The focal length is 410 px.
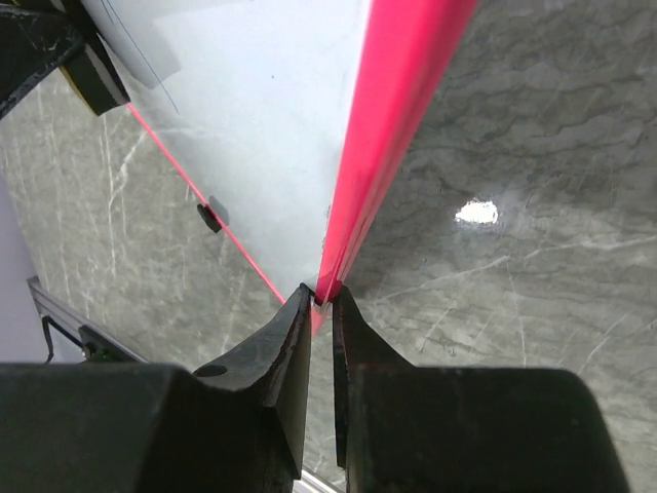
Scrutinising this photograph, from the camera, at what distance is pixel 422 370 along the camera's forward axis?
3.4 centimetres

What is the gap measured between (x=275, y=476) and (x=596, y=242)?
0.565 ft

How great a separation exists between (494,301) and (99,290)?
21.03 inches

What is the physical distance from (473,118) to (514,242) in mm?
64

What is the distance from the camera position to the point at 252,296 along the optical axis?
1.131ft

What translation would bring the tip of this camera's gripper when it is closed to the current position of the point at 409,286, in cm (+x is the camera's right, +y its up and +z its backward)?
(4.9, -0.7, -9.7)

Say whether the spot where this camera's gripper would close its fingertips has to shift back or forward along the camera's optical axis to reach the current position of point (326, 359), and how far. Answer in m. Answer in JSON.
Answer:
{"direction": "back", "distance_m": 0.069}

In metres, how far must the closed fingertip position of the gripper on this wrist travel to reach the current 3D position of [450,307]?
0.112

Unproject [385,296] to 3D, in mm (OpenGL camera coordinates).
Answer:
(31, -33, -259)

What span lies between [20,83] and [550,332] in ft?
0.873

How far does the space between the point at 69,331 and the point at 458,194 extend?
0.724 m

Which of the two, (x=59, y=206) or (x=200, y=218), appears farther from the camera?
(x=59, y=206)

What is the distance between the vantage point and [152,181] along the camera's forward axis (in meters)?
0.376

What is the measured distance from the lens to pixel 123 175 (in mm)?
404

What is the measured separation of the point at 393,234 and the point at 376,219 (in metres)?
0.014

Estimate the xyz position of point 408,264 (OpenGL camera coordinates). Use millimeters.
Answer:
(43, -12, -241)

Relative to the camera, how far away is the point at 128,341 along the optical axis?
554 millimetres

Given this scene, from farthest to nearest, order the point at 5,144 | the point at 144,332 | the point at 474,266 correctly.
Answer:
the point at 5,144 → the point at 144,332 → the point at 474,266

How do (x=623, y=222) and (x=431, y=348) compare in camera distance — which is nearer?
(x=623, y=222)

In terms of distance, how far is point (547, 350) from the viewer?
8.20 inches

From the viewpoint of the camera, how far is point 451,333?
9.44 inches

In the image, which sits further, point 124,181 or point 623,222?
point 124,181

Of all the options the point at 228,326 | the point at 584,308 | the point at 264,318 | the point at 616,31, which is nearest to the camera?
the point at 616,31

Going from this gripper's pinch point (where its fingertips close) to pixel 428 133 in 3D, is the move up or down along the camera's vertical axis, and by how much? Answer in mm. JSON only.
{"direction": "up", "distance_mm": 76}

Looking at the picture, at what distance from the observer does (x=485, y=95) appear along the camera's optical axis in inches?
7.27

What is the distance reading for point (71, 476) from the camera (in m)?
0.029

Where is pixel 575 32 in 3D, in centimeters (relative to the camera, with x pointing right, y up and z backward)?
(9.5, 8.4, -15.8)
